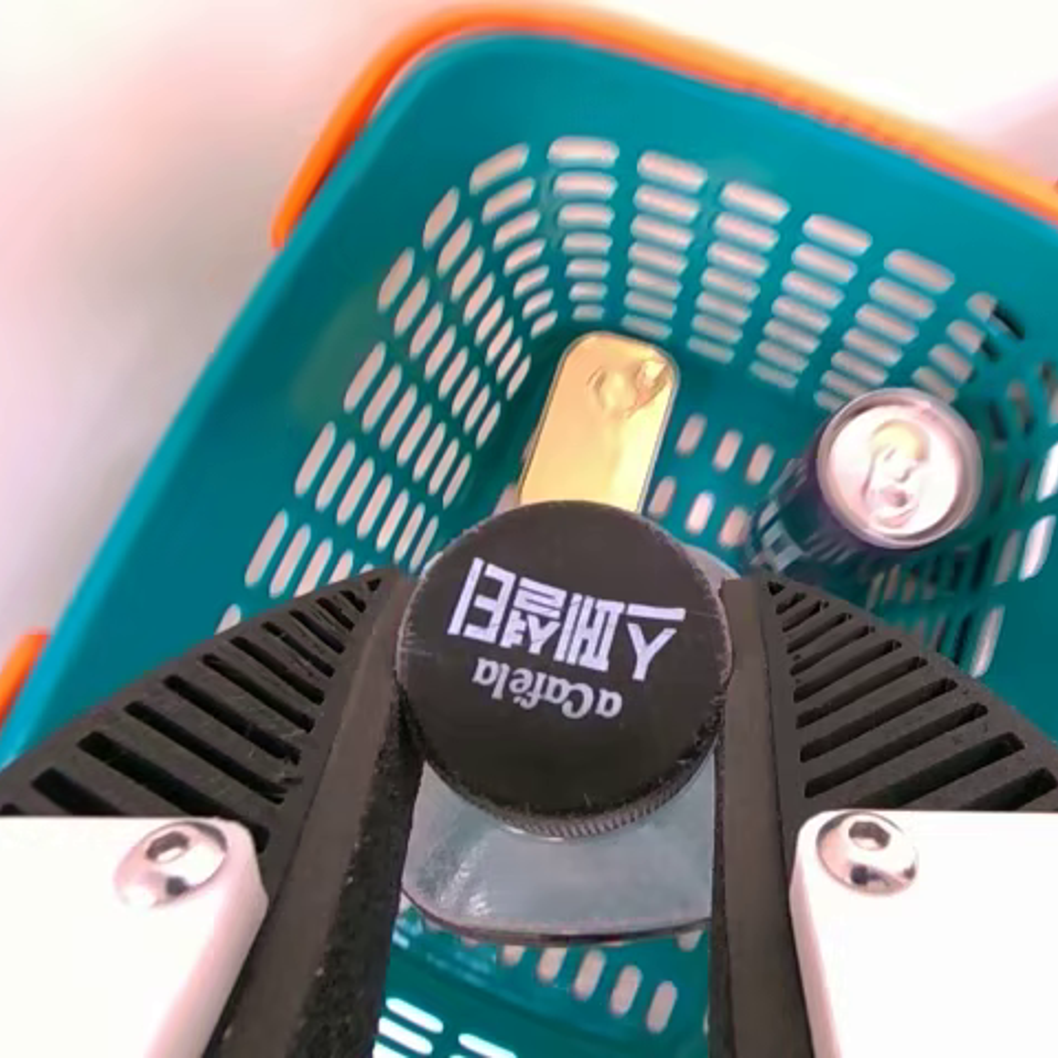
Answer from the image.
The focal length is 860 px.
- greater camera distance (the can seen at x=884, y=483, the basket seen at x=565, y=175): the basket
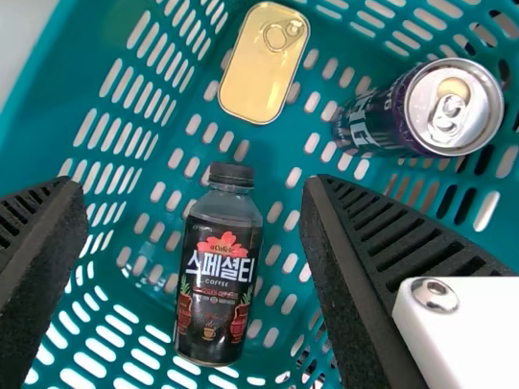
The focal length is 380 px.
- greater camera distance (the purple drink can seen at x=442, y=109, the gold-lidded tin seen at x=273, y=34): the gold-lidded tin
